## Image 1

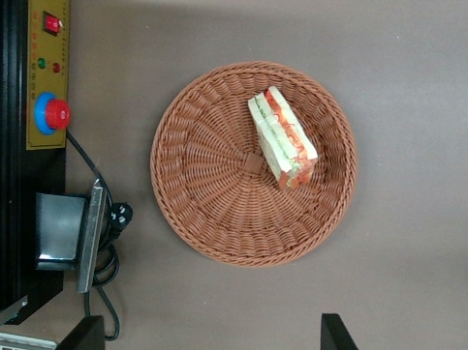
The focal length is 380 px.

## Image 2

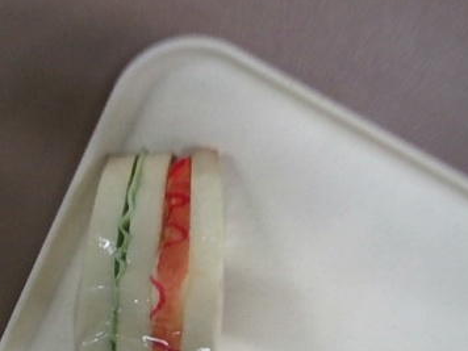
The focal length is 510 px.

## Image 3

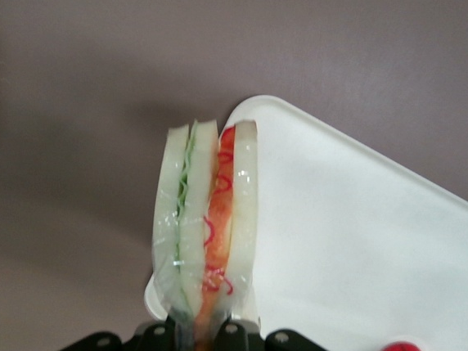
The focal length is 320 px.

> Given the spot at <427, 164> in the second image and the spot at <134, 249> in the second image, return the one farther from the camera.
Looks like the spot at <427, 164> in the second image.
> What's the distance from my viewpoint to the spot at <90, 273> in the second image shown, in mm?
Somewhere near 169mm.
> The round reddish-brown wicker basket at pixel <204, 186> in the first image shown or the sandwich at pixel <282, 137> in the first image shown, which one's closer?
The closer one is the sandwich.
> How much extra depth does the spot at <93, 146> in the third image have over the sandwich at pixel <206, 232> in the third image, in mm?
The spot at <93, 146> in the third image sits 184mm further back.
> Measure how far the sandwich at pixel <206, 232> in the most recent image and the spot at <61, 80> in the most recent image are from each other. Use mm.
That's roughly 247mm.
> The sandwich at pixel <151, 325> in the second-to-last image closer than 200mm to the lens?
yep
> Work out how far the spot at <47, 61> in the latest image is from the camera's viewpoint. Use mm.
About 288mm from the camera.
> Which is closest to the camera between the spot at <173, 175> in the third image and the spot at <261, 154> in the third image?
The spot at <173, 175> in the third image is closer.
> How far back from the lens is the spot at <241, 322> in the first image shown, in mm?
607mm, roughly.
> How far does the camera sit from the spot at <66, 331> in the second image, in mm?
It's roughly 231mm from the lens.
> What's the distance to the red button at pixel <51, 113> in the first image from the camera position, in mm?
Depth: 509mm.
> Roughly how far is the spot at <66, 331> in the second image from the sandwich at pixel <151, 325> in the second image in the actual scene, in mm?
I'd say 91mm.
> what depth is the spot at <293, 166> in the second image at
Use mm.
Depth: 216mm.
